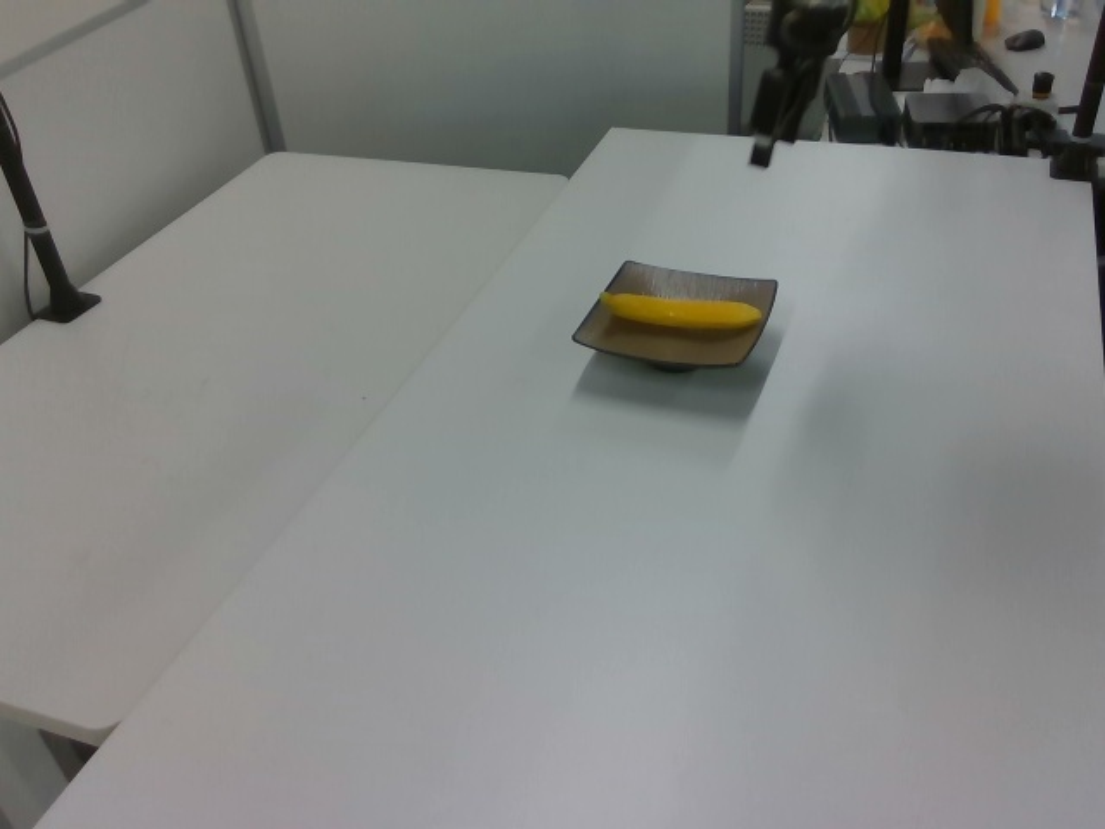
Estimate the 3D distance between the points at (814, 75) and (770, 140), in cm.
8.3
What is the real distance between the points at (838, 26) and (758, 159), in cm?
14.7
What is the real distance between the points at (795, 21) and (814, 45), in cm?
3.0
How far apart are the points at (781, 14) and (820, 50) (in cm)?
5.3
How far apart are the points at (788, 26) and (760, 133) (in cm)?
10.5
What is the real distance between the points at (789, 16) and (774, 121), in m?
0.100
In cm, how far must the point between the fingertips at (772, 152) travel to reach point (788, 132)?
4.6
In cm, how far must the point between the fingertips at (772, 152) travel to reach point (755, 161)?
5.4
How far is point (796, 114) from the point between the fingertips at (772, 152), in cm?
5.5
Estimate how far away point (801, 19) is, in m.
1.029
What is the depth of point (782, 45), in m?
1.049
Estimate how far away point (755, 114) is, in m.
1.058
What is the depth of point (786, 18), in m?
1.036
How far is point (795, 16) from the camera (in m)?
1.032
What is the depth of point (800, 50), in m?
1.044
